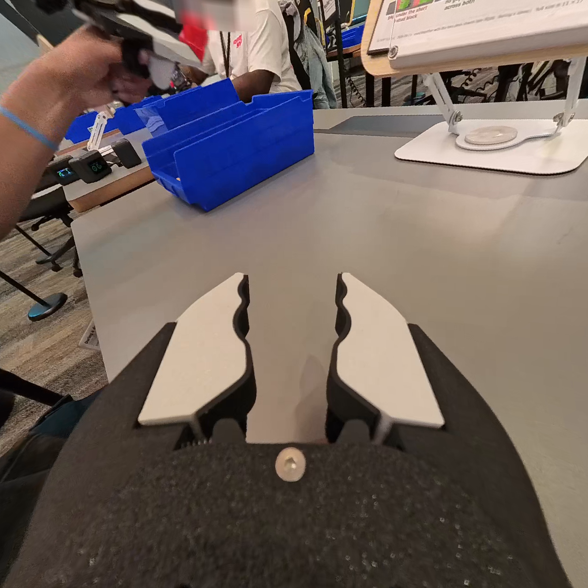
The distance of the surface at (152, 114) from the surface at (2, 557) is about 98.6 centimetres.
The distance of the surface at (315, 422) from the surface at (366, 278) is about 14.0 centimetres.
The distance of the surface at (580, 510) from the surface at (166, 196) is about 67.4 centimetres.
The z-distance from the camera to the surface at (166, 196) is 54.4 centimetres.
